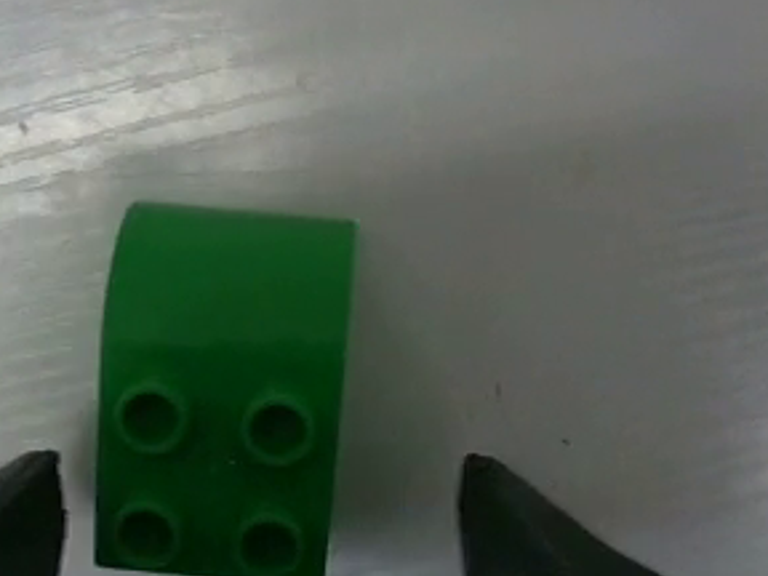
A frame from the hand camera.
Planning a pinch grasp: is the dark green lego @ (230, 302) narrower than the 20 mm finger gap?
nope
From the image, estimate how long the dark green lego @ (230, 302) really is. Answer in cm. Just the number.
4.9
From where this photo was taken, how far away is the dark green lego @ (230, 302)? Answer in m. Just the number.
0.135
